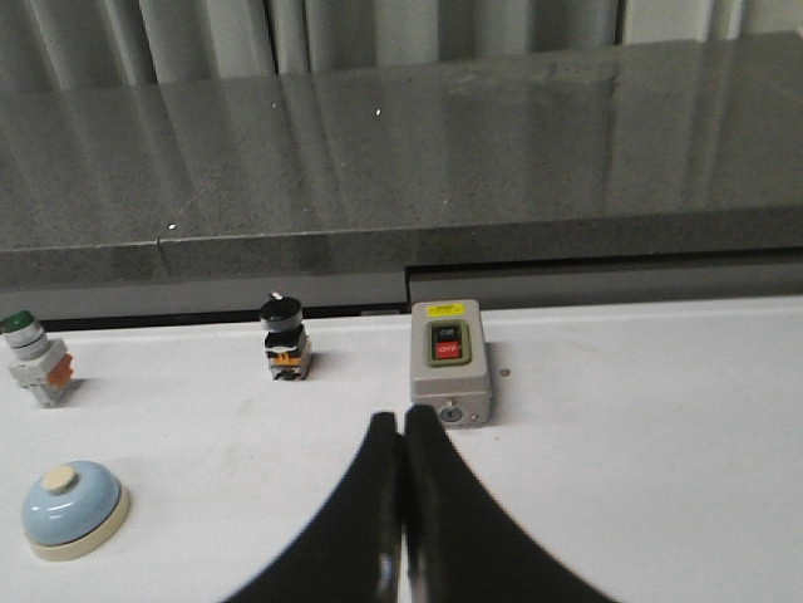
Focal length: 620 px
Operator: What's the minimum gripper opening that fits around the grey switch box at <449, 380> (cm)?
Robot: 5.6 cm
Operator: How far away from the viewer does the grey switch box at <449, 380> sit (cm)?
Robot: 44.1 cm
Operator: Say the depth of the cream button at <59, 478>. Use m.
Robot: 0.401 m
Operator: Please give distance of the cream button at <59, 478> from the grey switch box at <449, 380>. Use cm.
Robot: 26.4 cm
